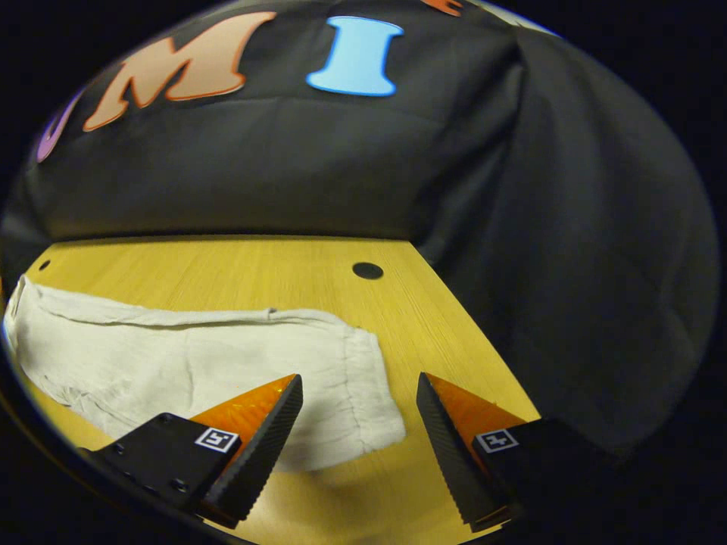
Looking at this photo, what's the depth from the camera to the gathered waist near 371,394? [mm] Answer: 193mm
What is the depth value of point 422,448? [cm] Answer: 15cm
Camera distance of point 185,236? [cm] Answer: 44cm
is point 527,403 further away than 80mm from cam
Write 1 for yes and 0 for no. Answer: 1
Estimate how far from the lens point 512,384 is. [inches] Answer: 9in
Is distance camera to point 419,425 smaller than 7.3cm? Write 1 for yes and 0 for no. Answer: 0
